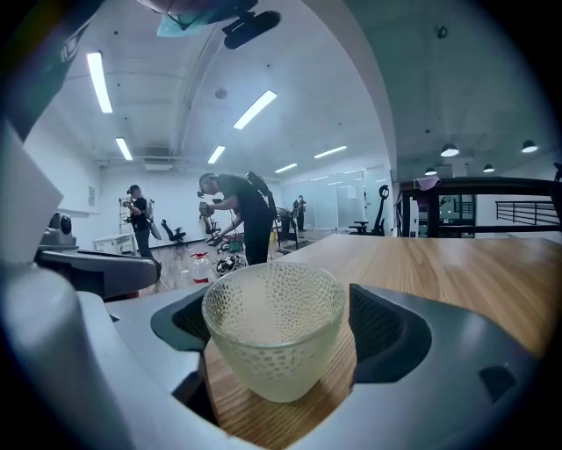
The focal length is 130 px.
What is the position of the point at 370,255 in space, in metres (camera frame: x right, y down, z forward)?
(0.276, 0.101, 0.362)

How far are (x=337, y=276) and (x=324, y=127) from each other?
482.6 cm

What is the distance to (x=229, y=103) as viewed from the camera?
2381mm

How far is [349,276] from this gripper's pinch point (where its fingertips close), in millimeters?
234

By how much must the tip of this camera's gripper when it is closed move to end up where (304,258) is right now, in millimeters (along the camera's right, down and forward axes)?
(80, 62, 305)

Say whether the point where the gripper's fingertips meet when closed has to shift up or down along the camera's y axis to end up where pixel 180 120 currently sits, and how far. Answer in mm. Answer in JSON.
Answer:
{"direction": "up", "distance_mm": 2670}

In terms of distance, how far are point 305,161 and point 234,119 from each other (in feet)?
11.899

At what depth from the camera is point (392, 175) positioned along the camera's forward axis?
3.925 m

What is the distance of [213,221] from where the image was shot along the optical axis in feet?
17.174

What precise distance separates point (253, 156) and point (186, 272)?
15.885ft

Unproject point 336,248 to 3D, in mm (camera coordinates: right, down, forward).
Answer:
(212, 98, 480)

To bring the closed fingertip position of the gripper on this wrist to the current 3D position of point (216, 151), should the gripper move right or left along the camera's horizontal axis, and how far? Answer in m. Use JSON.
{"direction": "left", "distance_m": 1.890}

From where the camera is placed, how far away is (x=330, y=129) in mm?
3770

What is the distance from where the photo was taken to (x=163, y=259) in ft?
9.451

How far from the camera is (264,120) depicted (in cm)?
326.7

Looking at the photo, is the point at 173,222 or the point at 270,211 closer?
the point at 270,211

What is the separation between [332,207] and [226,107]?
4888mm

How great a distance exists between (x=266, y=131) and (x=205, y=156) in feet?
8.764

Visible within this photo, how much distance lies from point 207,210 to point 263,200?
53.3cm

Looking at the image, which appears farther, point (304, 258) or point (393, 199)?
point (393, 199)

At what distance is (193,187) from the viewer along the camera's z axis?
4691 millimetres

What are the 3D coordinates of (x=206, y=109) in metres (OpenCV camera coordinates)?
(-1.817, -2.764, 2.388)

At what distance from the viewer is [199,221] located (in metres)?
4.916

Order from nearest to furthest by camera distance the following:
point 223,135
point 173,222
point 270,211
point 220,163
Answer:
1. point 270,211
2. point 223,135
3. point 173,222
4. point 220,163

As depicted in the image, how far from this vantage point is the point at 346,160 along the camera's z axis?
469.5 centimetres

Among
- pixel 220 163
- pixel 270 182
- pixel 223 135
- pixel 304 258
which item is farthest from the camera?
pixel 270 182

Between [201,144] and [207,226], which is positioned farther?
[207,226]
